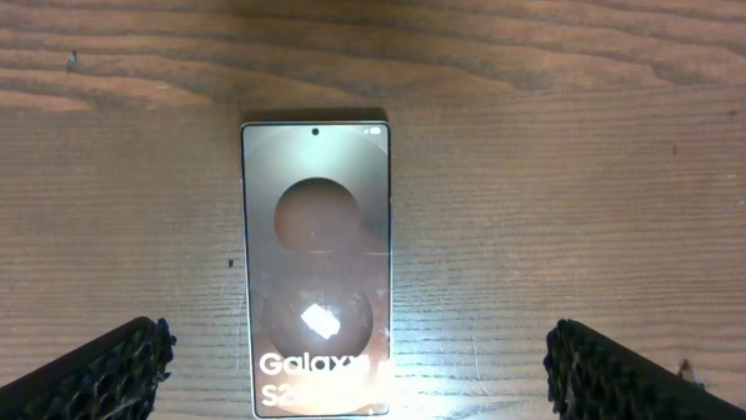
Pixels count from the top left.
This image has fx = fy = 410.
> how far ahead along the gripper direction is the phone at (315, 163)
(in cm) Round it. Write numbers in words.
twelve centimetres
> In this wrist-cam shot, is the phone right of the fingers?
no
